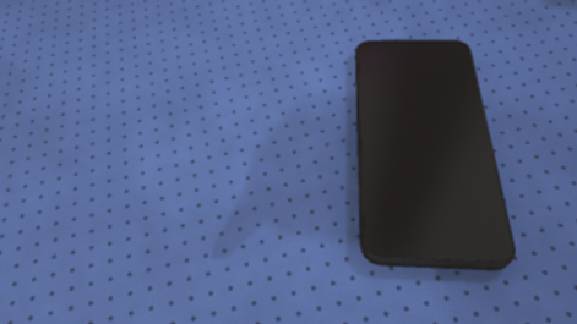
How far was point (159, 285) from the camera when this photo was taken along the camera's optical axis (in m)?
0.22

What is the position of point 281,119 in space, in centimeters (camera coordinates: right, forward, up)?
(-0.4, 26.8, 2.5)

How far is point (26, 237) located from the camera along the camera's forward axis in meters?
0.24

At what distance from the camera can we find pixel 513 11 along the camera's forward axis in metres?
0.30

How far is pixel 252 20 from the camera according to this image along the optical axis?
315mm

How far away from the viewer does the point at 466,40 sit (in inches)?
11.48

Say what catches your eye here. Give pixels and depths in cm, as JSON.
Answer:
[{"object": "phone", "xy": [426, 159], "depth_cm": 23.8}]

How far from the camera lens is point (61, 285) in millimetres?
224

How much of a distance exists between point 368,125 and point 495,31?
0.387ft

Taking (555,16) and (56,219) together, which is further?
(555,16)

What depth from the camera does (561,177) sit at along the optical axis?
0.24m

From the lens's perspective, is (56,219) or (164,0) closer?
(56,219)

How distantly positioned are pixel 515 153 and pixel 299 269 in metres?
0.13

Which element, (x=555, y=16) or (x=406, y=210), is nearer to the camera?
(x=406, y=210)

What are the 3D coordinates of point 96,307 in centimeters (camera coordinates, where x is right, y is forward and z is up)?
(-9.0, 21.8, -6.8)

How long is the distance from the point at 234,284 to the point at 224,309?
0.01 meters

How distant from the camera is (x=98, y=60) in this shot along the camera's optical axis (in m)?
0.30

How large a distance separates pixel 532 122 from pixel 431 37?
82 mm
